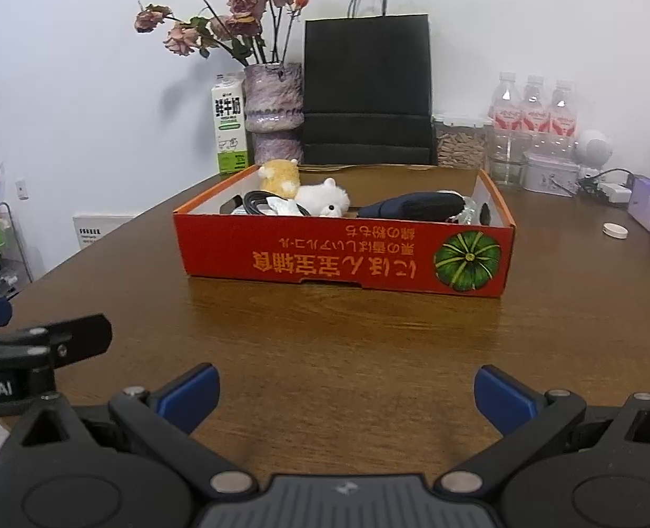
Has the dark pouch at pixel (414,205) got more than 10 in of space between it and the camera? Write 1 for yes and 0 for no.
1

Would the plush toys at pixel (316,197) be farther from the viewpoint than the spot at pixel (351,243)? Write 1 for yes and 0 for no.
1

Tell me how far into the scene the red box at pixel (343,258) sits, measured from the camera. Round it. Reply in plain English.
From where the picture was taken, the red box at pixel (343,258) is about 0.35 m away.

